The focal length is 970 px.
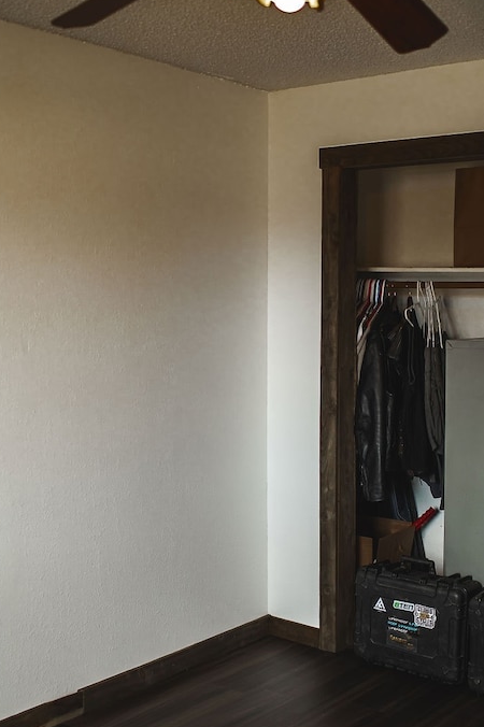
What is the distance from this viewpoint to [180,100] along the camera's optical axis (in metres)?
4.22

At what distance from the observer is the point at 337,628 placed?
4.49 m

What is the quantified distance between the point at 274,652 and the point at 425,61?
275 centimetres

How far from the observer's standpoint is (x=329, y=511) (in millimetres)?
4480

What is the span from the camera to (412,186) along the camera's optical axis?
186 inches

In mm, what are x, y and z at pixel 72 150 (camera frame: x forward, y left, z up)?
(3761, 654, 825)

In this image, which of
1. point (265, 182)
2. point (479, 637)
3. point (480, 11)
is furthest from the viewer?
point (265, 182)

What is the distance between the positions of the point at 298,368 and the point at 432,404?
0.66 meters

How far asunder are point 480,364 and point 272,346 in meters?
1.03

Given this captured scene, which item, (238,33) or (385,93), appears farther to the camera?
(385,93)

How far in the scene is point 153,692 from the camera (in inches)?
161

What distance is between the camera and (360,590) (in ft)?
14.2

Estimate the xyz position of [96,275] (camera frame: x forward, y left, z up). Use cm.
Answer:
(387, 58, 35)

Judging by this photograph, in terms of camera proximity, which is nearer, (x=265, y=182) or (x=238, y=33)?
(x=238, y=33)

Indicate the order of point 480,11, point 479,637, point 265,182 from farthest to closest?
point 265,182 → point 479,637 → point 480,11

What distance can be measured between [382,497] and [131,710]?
149 centimetres

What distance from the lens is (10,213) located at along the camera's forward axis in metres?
3.54

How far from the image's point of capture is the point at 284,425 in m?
4.71

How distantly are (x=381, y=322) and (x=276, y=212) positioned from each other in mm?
737

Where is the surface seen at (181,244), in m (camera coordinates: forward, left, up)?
(4.26, 0.27, 0.52)

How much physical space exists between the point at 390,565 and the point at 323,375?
3.02 feet

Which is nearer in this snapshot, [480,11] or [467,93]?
[480,11]

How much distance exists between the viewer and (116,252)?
3.95m
